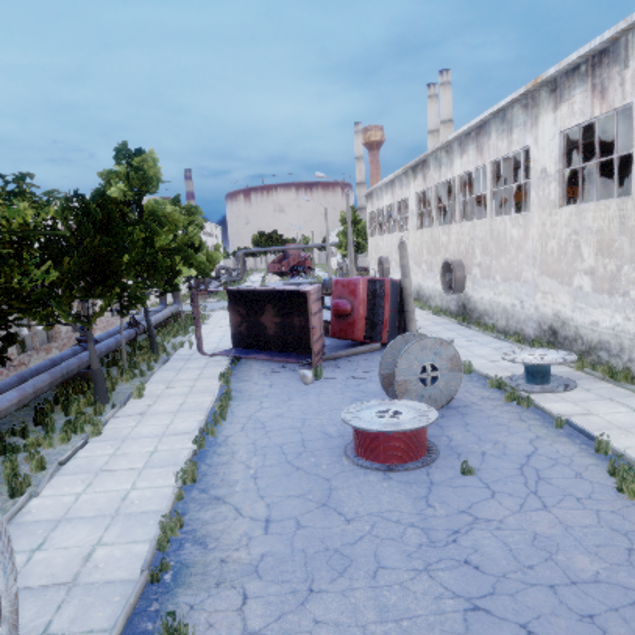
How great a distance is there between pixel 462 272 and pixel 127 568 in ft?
78.6

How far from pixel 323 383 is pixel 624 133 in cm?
2677

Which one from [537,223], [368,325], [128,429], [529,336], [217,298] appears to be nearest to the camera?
[128,429]

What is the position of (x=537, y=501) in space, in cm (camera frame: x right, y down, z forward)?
(377, 320, 891)

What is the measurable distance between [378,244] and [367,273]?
26832mm

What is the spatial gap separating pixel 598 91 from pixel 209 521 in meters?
16.6

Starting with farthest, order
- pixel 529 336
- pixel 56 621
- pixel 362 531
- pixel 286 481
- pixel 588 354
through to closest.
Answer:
pixel 529 336, pixel 588 354, pixel 286 481, pixel 362 531, pixel 56 621

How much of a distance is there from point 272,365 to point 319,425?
7.38 metres

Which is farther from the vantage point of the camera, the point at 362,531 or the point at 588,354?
the point at 588,354

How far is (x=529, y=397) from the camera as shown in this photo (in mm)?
13797

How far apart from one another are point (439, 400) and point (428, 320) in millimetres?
16160

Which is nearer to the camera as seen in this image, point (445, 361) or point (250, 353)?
point (445, 361)

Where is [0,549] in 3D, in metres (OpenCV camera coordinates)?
(-3.68, 2.70, 5.54)

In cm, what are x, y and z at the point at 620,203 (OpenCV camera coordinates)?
(891, -337, 1547)

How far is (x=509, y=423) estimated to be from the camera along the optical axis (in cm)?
1263

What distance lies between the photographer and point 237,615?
640 centimetres

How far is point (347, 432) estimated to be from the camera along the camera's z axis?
12.6m

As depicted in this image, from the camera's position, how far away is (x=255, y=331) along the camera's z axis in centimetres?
2330

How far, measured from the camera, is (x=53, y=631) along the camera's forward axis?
622 centimetres

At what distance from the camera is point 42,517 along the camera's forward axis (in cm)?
912

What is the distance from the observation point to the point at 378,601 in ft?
21.6

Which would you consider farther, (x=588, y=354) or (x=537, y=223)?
(x=537, y=223)

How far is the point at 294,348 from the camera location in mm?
22093
